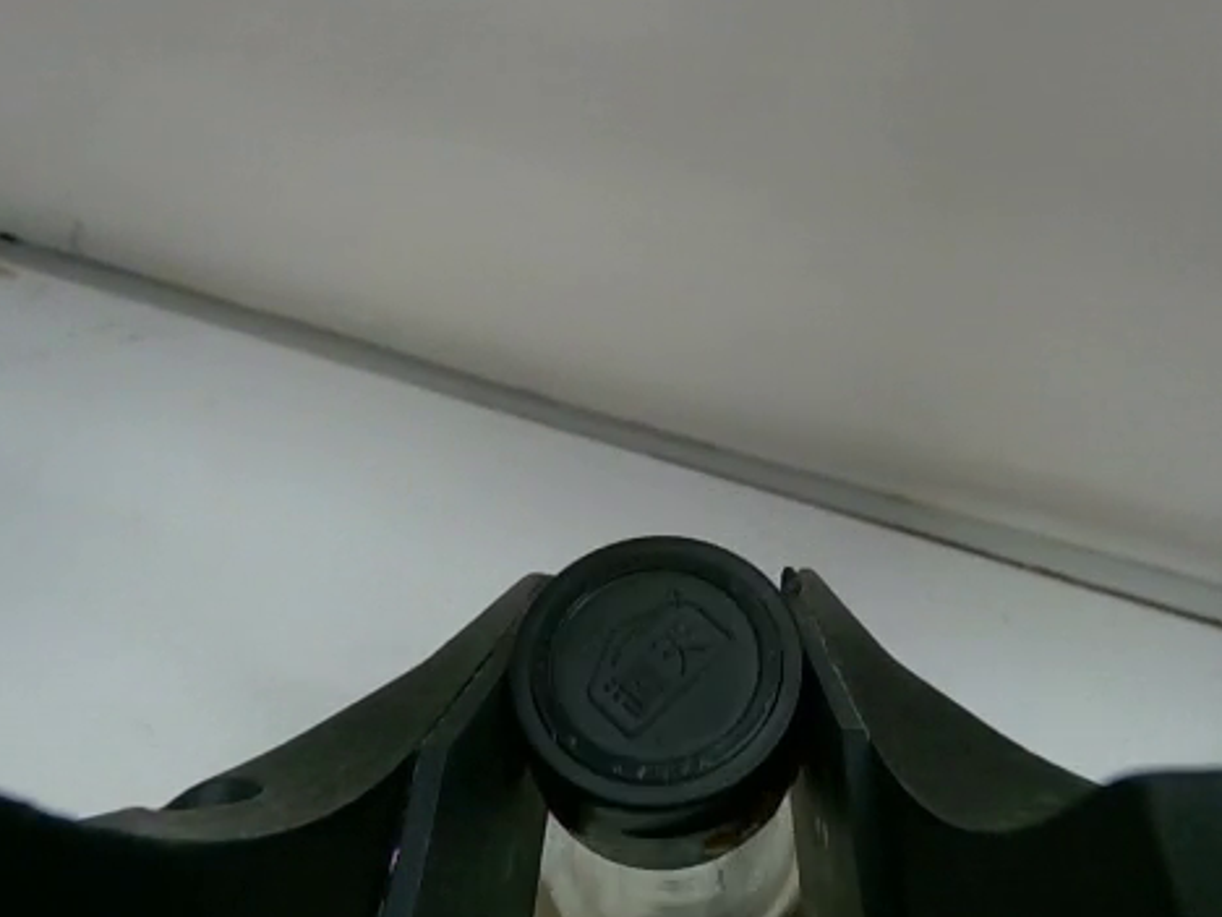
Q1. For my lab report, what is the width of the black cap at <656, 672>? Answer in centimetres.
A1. 2.8 cm

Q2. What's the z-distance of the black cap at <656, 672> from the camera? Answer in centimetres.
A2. 10.2 cm

